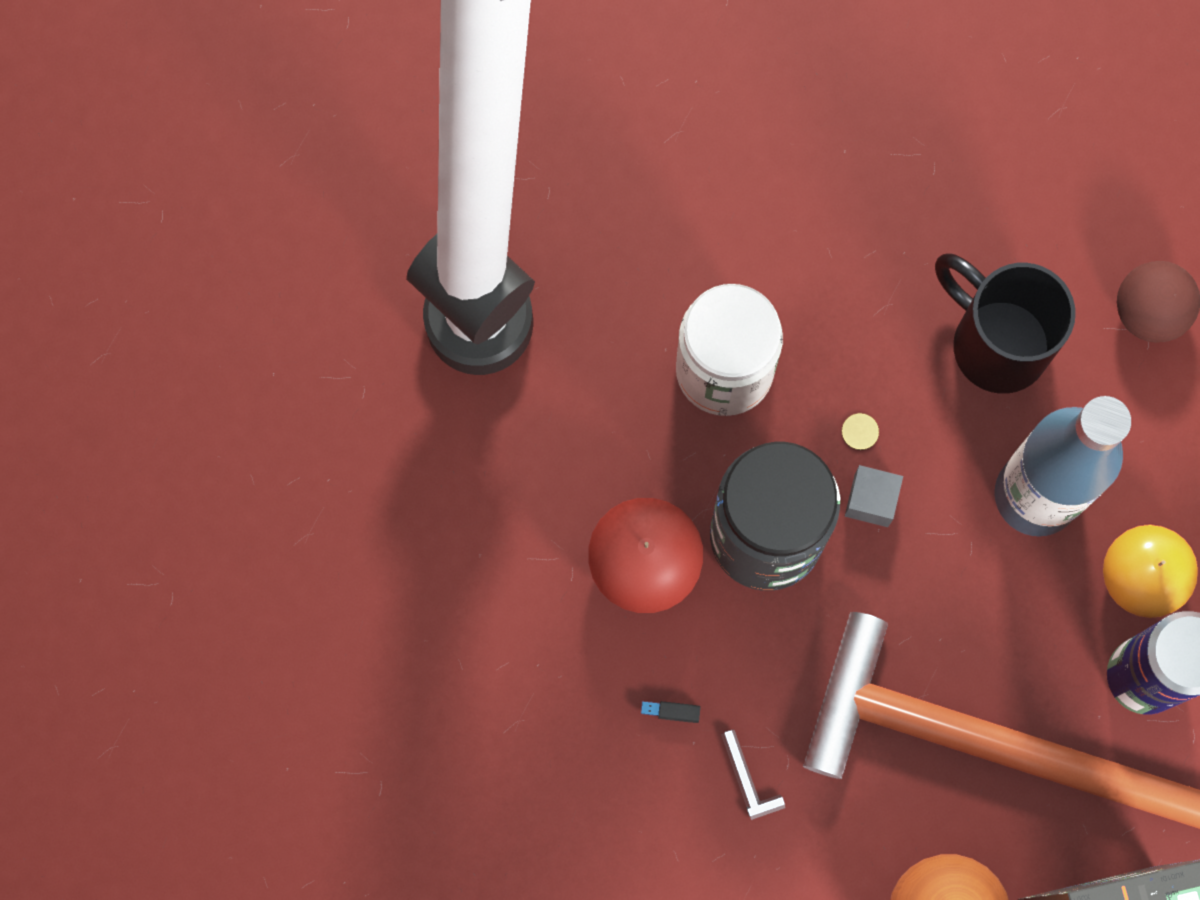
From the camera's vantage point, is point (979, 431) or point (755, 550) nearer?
point (755, 550)

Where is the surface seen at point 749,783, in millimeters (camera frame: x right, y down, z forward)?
(101, 225, 1575)

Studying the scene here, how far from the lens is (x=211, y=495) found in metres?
1.627

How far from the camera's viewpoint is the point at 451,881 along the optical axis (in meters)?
1.571

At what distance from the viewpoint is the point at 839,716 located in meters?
1.566

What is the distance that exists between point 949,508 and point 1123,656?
16.1 centimetres

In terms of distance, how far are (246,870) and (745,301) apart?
0.509 meters

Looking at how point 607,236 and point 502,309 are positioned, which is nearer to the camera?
point 502,309

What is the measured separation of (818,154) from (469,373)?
0.298 m

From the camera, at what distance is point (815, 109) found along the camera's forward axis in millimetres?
1684

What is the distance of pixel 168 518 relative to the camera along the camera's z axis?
5.328 feet

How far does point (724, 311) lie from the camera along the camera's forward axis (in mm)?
1540

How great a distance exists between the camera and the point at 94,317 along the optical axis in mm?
1655

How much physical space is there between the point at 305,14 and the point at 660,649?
53.1 cm

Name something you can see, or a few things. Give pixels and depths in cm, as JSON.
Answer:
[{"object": "hammer", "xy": [969, 735], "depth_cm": 156.4}, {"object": "jar", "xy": [773, 515], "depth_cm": 147.6}]

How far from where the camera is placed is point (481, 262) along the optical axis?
1.453 meters

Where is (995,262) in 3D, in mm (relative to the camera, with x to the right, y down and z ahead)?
(281, -133, 1660)

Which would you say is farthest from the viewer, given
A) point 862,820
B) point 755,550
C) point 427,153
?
point 427,153
